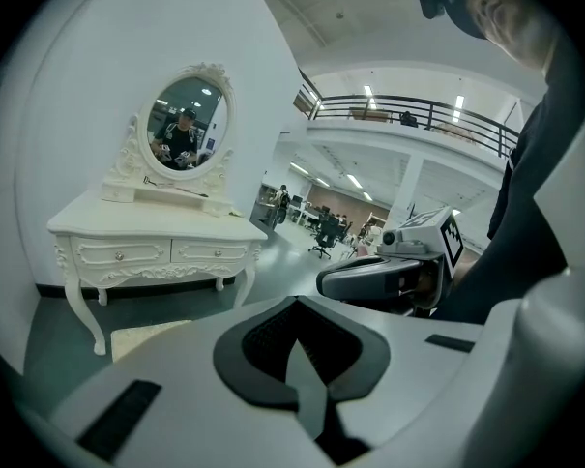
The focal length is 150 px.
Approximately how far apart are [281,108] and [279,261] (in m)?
2.024

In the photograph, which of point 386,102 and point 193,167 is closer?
point 193,167

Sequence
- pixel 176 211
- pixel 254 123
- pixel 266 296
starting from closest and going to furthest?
pixel 176 211, pixel 254 123, pixel 266 296

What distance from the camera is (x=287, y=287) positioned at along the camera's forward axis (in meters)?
1.800

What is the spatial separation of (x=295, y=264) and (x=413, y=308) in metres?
2.413

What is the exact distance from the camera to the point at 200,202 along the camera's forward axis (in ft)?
2.631

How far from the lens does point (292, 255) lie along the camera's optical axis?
2.772 m

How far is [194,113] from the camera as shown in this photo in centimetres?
59.5

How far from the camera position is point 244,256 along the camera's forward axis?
31.41 inches

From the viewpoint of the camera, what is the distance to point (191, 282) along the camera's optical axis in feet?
3.725

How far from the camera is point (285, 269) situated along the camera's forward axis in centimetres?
220.3

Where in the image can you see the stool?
[140,339]

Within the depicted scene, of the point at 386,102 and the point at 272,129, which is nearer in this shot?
the point at 272,129

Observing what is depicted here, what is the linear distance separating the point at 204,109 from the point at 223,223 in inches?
27.78

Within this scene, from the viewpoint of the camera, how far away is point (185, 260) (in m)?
0.563

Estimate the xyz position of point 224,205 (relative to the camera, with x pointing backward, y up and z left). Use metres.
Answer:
(-0.863, 0.177, 0.426)

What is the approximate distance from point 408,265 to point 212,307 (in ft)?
4.453

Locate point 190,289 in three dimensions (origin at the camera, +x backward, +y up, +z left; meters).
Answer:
(-1.105, -0.502, 0.897)

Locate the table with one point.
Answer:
(155, 229)
